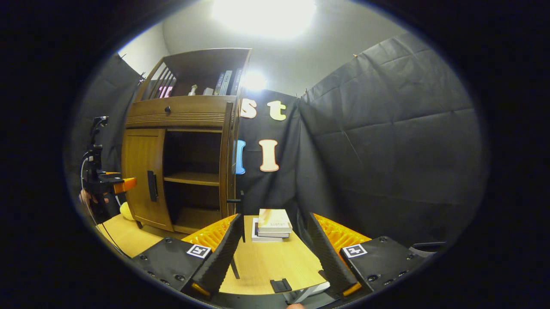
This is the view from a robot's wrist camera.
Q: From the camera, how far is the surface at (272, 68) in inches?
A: 53.2 inches
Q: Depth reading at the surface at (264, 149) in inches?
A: 51.2 inches
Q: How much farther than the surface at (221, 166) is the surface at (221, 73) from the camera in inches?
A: 16.0 inches
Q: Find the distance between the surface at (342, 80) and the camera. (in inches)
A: 27.5 inches
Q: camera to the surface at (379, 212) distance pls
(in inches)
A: 16.8 inches
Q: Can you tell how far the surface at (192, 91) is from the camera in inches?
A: 25.7 inches
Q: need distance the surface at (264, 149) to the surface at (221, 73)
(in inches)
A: 33.7 inches
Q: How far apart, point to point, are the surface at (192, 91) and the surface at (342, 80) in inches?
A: 38.1 inches
